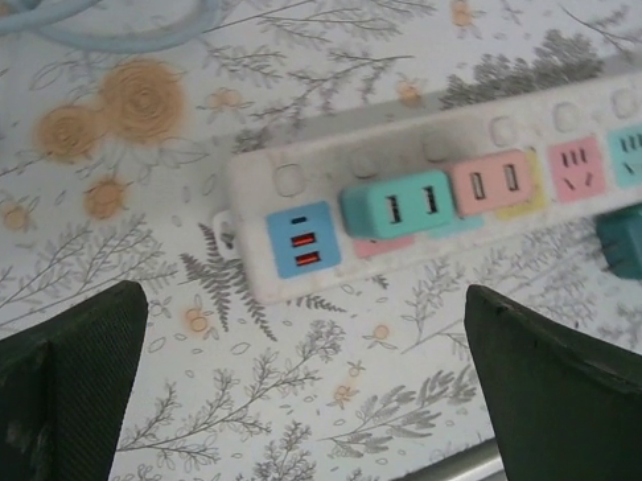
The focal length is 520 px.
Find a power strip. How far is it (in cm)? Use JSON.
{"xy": [587, 148], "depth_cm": 30.1}
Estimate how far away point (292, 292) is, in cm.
26.6
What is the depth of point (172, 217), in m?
0.282
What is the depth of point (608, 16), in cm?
33.9
